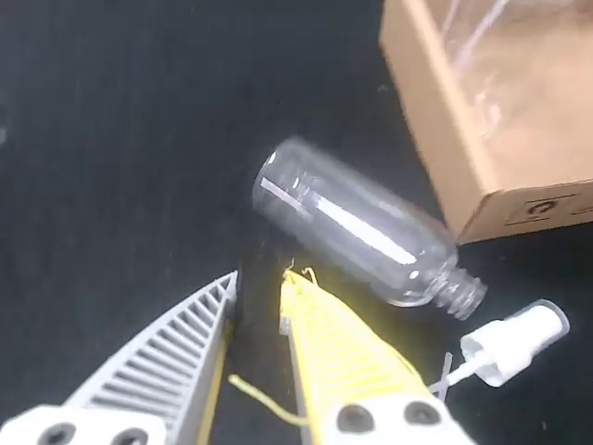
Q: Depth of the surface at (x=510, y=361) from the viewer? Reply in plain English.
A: Its depth is about 0.181 meters.
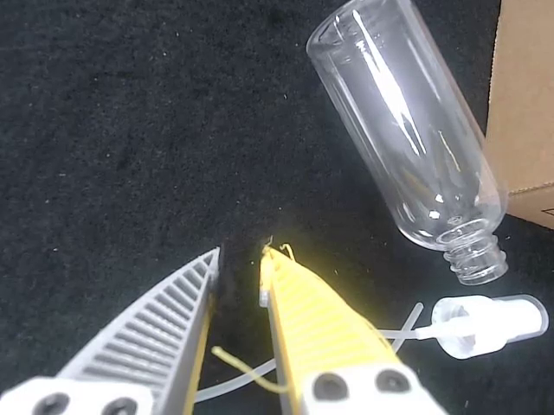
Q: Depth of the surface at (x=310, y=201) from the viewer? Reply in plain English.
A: Its depth is about 0.164 meters.
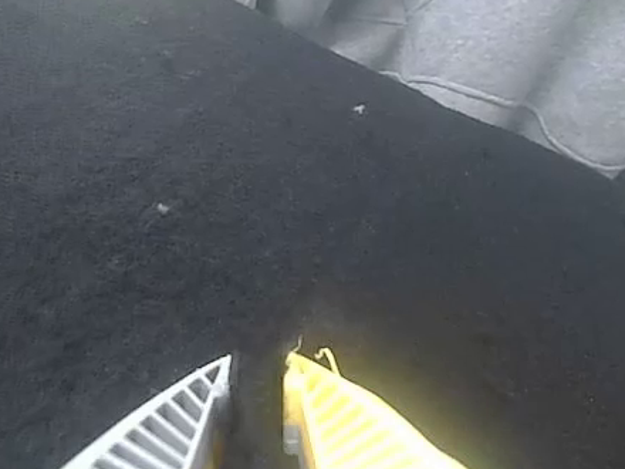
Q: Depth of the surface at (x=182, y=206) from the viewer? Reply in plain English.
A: Its depth is about 0.287 meters.
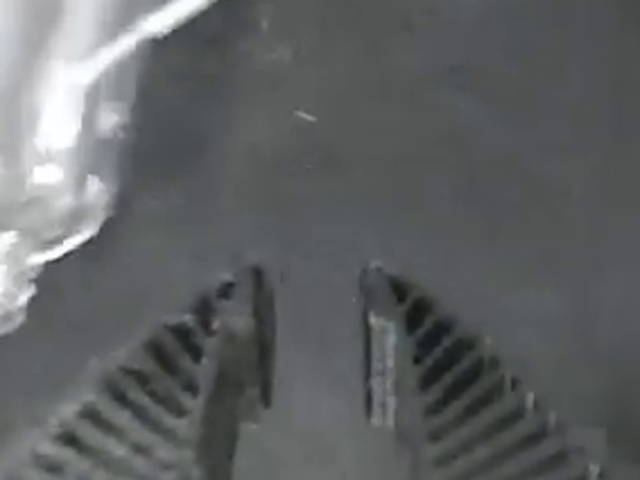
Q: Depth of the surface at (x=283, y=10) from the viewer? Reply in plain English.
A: Its depth is about 0.199 meters.
